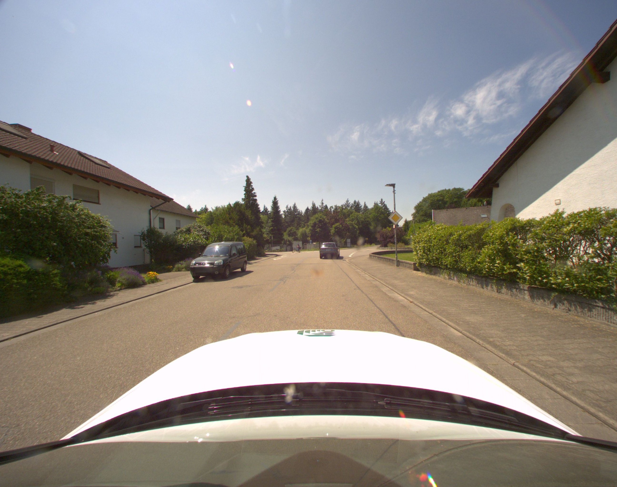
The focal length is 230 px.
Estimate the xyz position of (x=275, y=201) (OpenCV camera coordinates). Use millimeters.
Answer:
(-9340, -10139, 57512)

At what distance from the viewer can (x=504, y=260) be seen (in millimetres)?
5724

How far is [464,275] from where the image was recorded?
7240mm

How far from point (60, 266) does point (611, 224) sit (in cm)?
1228

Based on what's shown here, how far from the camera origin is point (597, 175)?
7.03m

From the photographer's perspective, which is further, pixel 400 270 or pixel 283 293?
pixel 400 270

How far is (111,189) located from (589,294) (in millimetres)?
21098

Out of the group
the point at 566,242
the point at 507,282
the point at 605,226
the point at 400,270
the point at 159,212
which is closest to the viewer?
the point at 605,226

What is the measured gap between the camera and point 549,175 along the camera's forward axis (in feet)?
27.8

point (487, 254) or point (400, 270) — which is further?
point (400, 270)

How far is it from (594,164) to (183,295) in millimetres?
13434

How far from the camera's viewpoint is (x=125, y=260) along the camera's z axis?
50.9ft

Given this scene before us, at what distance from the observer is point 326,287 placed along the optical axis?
798 cm

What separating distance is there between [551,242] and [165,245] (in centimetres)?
1882

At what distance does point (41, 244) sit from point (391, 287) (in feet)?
33.8

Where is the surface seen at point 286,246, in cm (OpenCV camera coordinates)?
(-617, 114, 5449)

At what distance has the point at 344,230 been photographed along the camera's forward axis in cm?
6902

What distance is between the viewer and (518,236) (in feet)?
17.7

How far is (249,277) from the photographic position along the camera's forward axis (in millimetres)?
11052

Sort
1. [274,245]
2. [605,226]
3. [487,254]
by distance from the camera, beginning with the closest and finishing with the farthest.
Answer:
[605,226] < [487,254] < [274,245]

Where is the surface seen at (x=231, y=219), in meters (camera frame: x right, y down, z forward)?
(-10.57, -2.92, 30.22)

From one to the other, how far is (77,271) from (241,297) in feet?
21.4

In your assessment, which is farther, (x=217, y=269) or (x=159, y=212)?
(x=159, y=212)
